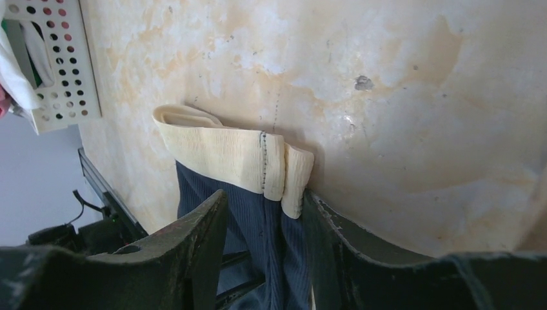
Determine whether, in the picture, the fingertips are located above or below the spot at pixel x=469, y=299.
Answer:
Above
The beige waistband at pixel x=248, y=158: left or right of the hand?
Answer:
Left
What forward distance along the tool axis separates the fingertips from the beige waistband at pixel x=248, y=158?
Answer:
Around 2.3 centimetres
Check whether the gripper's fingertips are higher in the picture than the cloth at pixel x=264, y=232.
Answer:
Yes
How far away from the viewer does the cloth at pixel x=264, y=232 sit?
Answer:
Around 16.8 centimetres
